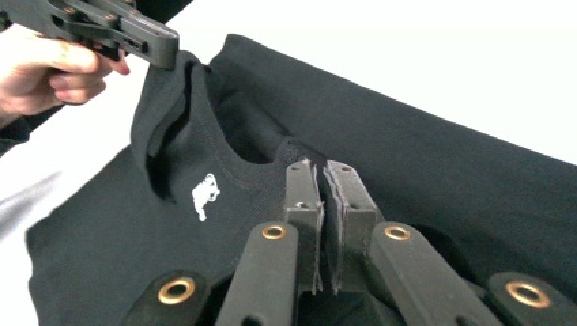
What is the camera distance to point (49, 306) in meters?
0.237

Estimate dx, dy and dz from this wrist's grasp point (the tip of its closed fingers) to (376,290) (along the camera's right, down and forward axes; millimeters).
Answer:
(11, 22, -47)

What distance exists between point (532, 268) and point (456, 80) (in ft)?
0.418

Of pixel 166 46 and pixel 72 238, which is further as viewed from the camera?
pixel 72 238

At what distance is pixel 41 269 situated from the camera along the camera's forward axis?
0.268 meters

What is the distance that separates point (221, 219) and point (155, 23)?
0.482ft

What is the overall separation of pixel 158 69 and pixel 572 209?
0.257 metres

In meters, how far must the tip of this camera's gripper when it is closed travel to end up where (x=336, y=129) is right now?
0.113

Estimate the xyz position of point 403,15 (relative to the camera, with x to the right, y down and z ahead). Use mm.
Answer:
(103, -132, 263)

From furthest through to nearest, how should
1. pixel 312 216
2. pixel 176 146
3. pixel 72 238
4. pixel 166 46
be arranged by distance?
pixel 72 238 > pixel 176 146 > pixel 166 46 > pixel 312 216

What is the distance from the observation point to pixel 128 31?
20.7 cm

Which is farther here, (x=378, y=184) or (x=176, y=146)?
(x=176, y=146)

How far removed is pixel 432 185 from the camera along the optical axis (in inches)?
6.60

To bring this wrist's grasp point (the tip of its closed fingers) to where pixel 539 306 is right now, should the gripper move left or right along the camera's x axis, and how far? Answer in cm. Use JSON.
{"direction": "right", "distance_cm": 3.3}

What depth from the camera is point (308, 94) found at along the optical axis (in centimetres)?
25.0

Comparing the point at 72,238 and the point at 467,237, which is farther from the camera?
the point at 72,238

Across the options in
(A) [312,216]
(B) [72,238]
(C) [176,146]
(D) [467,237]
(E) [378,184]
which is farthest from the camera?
(B) [72,238]

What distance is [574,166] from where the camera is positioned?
14.1 centimetres

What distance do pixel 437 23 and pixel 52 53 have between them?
0.301 metres

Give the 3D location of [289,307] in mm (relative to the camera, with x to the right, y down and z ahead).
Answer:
(0, 24, 48)

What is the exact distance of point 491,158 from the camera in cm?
16.2

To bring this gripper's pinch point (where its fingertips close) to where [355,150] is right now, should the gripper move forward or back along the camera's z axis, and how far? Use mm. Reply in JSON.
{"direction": "forward", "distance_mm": 89}

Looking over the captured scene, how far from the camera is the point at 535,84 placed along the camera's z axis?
0.180 metres

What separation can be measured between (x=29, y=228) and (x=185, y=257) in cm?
22.7

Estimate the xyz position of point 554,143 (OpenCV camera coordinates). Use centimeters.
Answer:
(14.3, -1.1, 15.8)

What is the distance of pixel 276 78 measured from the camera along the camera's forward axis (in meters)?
0.280

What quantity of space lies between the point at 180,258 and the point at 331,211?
15.9cm
